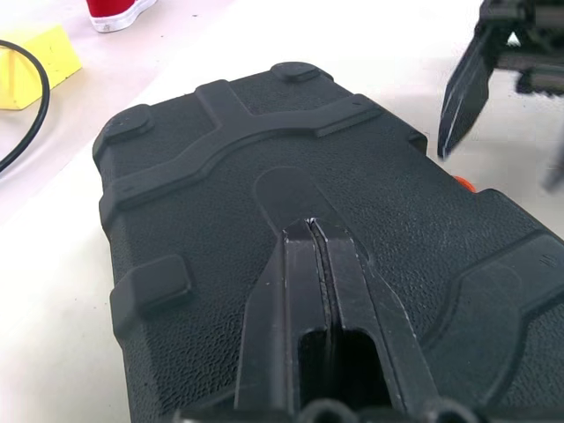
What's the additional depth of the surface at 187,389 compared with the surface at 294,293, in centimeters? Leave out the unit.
3.2
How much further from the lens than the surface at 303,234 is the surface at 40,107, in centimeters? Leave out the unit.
20.5
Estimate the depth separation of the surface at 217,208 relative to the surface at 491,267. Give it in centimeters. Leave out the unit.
2.9
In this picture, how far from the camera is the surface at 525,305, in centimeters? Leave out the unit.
9.8
